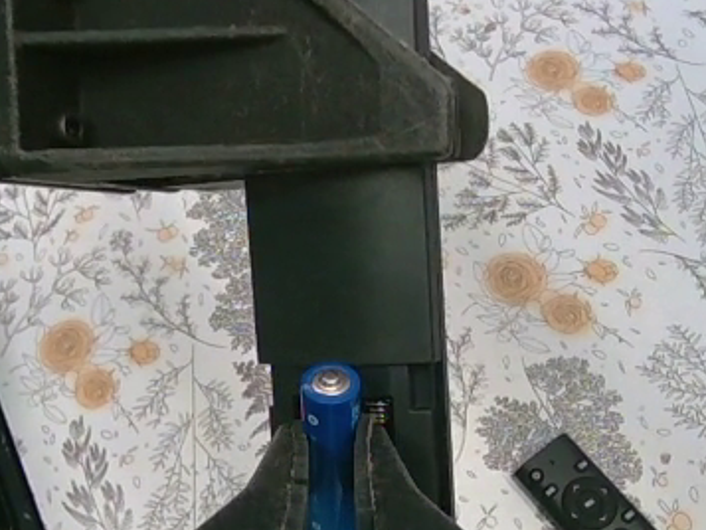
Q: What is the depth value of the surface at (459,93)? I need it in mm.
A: The depth is 138 millimeters.
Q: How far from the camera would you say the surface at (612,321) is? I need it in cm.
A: 48.7 centimeters.
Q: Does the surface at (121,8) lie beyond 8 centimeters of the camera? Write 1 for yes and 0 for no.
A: 1
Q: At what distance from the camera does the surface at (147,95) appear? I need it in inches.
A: 5.9 inches, roughly.
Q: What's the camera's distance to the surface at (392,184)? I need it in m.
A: The depth is 0.145 meters.
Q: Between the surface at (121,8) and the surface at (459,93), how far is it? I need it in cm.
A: Somewhere around 6.6 centimeters.
